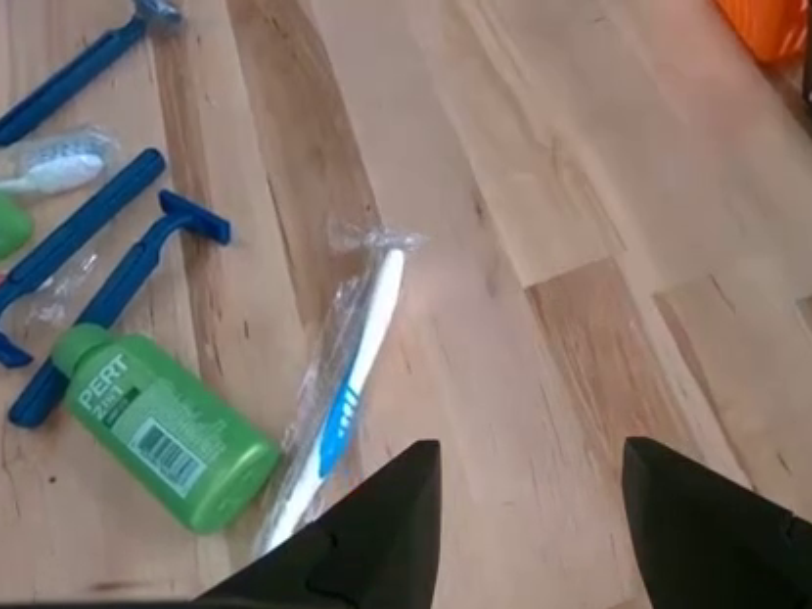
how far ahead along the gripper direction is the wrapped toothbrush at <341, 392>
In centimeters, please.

11.5 cm

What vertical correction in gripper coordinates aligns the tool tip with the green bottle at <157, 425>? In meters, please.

Down 0.045 m

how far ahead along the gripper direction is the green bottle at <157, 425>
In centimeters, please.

9.9 cm

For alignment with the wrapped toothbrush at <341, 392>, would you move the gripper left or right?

Left

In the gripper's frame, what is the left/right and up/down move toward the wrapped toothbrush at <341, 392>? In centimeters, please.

Left 6.2 cm, down 3.9 cm

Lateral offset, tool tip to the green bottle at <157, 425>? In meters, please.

Left 0.123 m

